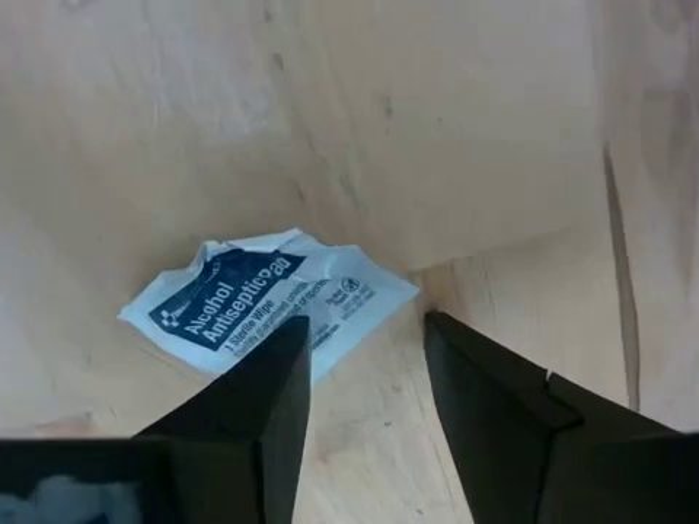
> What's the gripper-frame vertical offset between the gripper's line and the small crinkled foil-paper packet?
0.017 m up
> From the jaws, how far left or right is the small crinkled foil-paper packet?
0.025 m left
